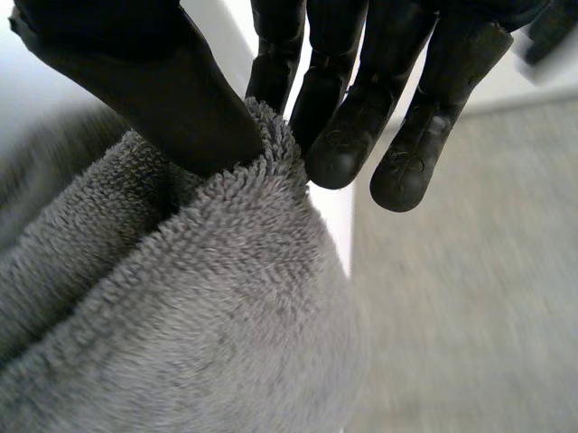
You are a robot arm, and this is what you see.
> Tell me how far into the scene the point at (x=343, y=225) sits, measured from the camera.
0.693 m.
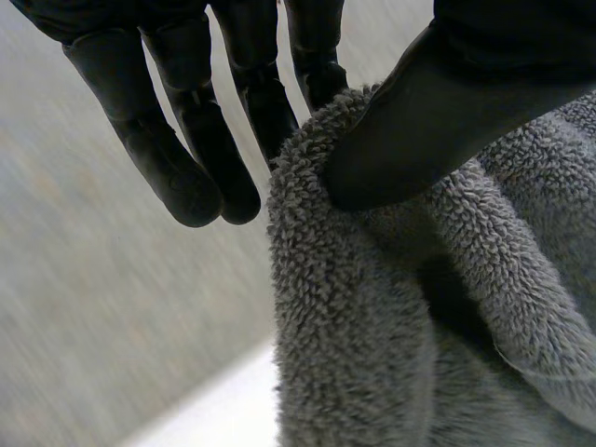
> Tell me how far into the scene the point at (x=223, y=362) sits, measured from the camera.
0.675 m.
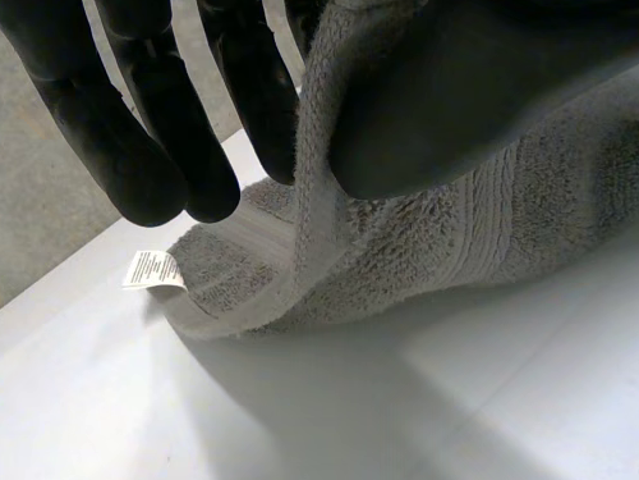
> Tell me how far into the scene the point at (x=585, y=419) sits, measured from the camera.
0.161 m.
